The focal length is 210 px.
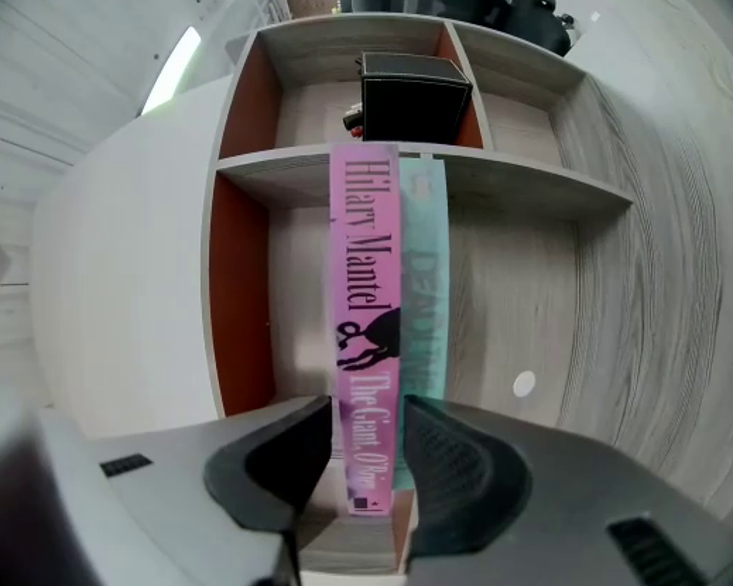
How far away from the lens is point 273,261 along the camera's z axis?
30.4 centimetres

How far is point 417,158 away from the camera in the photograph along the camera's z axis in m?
0.117

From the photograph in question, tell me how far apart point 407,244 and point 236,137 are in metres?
0.248

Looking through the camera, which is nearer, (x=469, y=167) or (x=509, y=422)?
(x=509, y=422)

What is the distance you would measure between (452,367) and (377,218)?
0.288m

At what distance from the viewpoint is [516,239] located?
302 millimetres

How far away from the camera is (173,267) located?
13.24 inches

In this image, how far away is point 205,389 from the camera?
35.1 cm

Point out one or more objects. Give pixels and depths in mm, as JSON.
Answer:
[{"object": "teal book", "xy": [424, 276], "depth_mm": 122}]

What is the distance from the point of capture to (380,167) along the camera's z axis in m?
0.095

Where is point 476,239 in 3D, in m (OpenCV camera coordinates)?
(0.168, -0.082, 0.301)

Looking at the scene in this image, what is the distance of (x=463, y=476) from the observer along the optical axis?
57 millimetres

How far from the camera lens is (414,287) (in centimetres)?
12.2

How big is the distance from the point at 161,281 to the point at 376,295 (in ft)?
1.614

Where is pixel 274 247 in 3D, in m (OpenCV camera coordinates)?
(-0.139, -0.069, 0.303)

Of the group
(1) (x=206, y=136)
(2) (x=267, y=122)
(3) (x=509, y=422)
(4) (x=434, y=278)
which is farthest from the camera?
(1) (x=206, y=136)

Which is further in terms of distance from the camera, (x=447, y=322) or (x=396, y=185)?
(x=447, y=322)

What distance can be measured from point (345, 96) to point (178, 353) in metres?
0.597
